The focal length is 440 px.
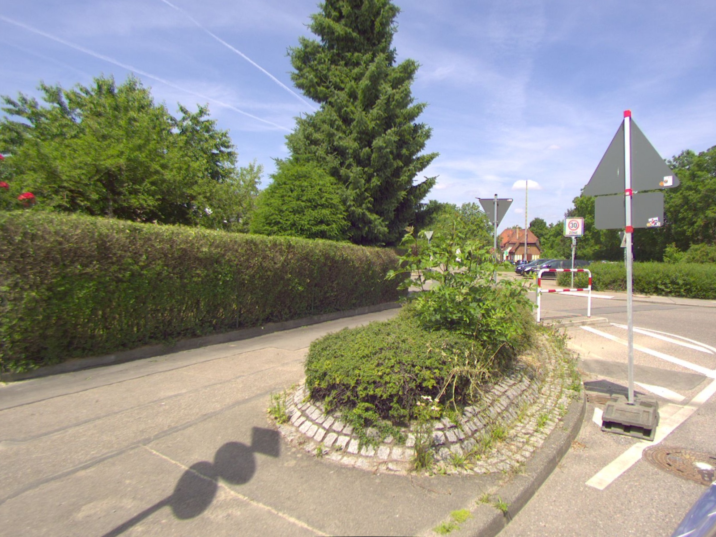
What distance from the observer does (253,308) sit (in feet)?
25.1

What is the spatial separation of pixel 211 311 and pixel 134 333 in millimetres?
1359

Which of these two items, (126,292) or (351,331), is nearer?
(126,292)

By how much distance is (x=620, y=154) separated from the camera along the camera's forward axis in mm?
4430

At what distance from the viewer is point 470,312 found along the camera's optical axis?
423 cm

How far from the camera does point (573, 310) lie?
1380cm

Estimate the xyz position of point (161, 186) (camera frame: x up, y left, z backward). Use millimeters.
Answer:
(2553, 6311, -14452)

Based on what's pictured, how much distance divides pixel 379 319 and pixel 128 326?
322cm

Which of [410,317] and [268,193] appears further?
[268,193]

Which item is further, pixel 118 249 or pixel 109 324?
pixel 109 324

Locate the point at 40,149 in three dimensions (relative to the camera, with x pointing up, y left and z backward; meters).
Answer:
(3.30, 9.12, -12.96)

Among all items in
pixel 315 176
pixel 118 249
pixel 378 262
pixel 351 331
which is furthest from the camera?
pixel 378 262

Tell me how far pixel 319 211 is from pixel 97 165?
261 inches

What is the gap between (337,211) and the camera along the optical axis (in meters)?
10.7

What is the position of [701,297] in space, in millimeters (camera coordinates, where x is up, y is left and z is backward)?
(-1179, -14649, -18583)

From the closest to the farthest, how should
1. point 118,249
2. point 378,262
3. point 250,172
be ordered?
point 118,249 < point 378,262 < point 250,172

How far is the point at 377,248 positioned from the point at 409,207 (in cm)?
195

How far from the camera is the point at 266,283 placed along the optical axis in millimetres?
7804

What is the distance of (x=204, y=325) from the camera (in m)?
6.78

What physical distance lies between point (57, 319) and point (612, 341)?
30.1 feet

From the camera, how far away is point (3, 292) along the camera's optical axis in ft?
15.3

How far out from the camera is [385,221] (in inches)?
462

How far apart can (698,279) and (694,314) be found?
6.74 meters
